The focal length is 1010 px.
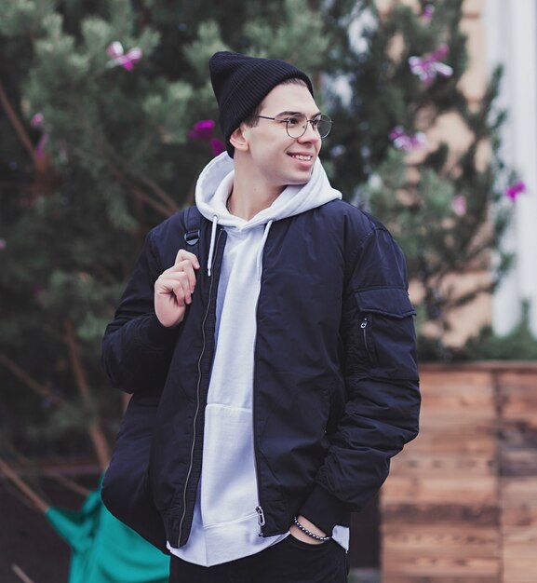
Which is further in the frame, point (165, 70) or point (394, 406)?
point (165, 70)

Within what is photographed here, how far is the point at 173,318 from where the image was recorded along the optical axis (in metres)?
2.29

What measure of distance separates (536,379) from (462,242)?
737 mm

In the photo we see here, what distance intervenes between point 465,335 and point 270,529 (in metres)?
3.51

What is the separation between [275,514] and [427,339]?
117 inches

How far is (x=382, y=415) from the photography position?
216 cm

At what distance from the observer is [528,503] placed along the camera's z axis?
468 cm

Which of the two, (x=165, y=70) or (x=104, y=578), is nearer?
(x=104, y=578)

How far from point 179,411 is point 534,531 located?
115 inches

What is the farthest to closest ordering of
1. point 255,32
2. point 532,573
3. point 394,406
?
point 532,573
point 255,32
point 394,406

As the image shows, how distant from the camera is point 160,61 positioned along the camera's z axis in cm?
466

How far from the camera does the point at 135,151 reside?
155 inches

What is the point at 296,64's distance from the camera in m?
3.72

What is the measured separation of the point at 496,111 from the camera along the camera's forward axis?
500 cm

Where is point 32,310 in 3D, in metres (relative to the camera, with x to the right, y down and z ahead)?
(-1.16, 0.09, 4.95)

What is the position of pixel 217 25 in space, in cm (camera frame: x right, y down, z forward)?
(-22, -112, 424)

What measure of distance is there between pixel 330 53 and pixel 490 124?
922 millimetres

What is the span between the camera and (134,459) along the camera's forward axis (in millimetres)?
2395

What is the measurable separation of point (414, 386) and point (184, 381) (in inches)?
20.0

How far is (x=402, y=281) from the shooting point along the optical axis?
2.24 meters

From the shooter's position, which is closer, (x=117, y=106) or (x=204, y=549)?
(x=204, y=549)

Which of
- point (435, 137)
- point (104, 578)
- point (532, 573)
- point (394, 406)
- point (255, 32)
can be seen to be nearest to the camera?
point (394, 406)

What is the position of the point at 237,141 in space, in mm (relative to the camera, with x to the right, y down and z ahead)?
(-72, -354, 2377)
